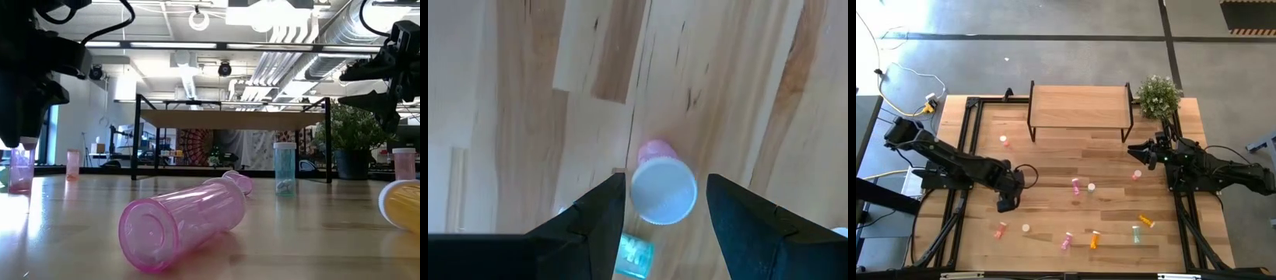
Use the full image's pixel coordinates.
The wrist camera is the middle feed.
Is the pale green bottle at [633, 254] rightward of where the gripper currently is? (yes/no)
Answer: no
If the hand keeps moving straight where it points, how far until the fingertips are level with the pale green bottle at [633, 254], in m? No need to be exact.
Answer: 0.03 meters
